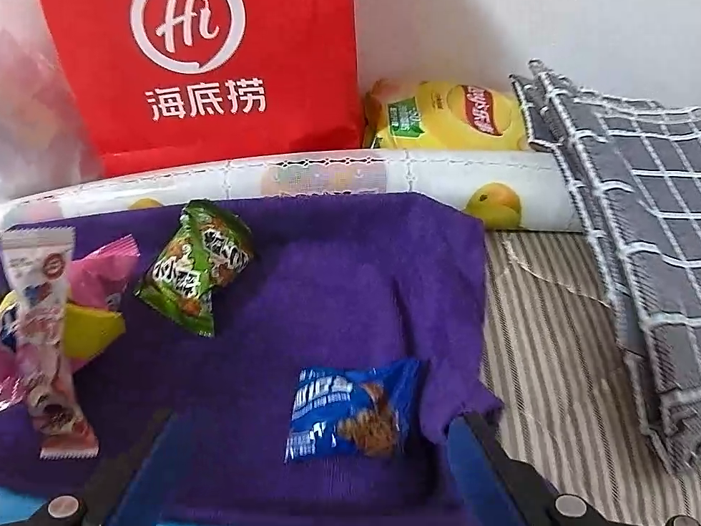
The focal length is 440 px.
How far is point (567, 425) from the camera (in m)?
0.201
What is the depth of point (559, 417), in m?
0.203
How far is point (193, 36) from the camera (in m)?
0.250
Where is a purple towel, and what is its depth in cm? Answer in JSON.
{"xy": [345, 272], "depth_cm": 27.4}
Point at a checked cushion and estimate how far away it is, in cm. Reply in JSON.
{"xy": [682, 250], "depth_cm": 21.8}
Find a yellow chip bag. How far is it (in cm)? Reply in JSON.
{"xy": [453, 118], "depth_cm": 33.1}
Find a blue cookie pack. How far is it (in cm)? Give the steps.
Position in the image: (353, 411)
Opposite edges: (292, 413), (417, 407)
Span in pixels = √((417 − 292)² + (413 − 407)²) = 125 px
Real span ≈ 5.9 cm
Distance from the camera = focal length × real span / span in pixels = 440 × 5.9 / 125 = 20.8 cm
